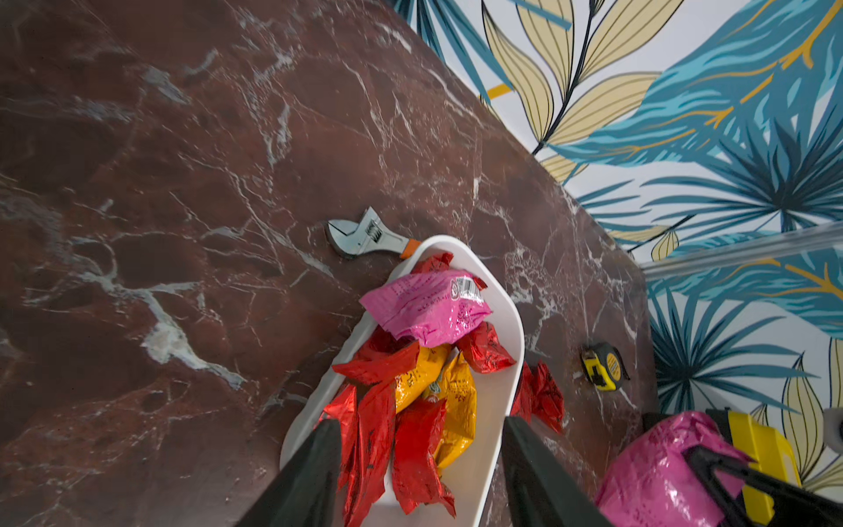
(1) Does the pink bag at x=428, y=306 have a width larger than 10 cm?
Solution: no
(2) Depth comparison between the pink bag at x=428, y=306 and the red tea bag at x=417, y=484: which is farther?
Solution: The farther one is the red tea bag.
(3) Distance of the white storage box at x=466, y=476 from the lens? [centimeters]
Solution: 25.8 cm from the camera.
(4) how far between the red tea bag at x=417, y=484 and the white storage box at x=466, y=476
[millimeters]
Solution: Straight line: 52 mm.
